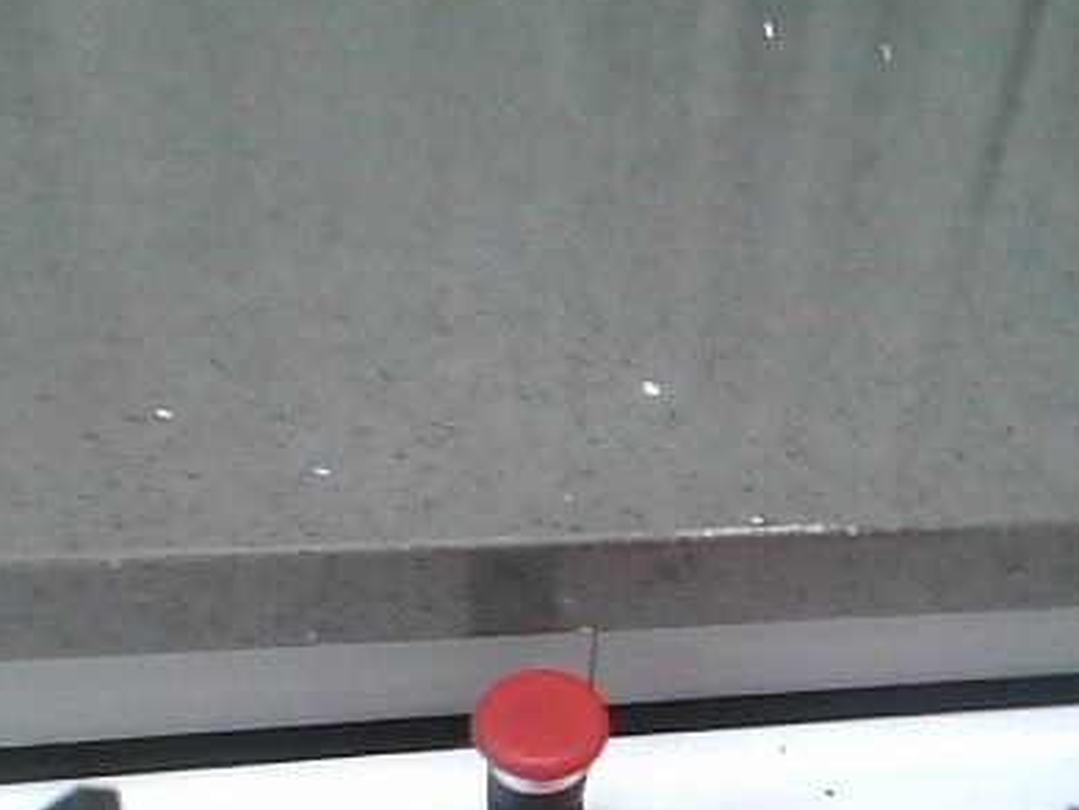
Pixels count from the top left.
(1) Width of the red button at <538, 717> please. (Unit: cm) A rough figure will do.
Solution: approx. 4 centimetres
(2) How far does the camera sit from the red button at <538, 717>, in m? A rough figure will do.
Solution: approx. 0.38 metres
